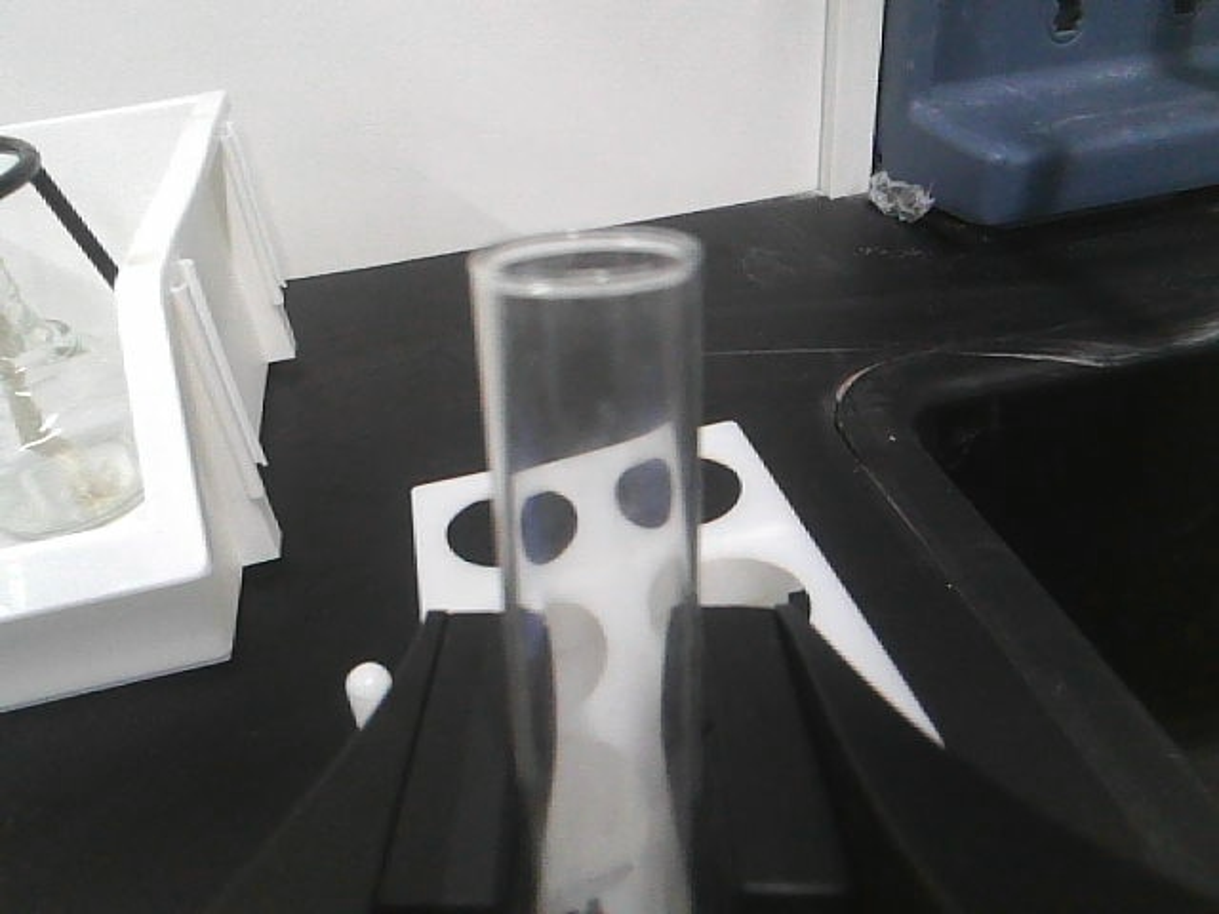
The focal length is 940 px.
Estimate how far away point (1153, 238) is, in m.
0.456
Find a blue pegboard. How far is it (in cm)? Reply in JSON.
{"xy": [1031, 109], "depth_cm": 48.1}
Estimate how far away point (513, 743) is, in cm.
8.8
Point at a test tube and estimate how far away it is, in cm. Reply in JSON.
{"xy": [585, 315], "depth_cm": 8.1}
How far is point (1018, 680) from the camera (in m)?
0.259
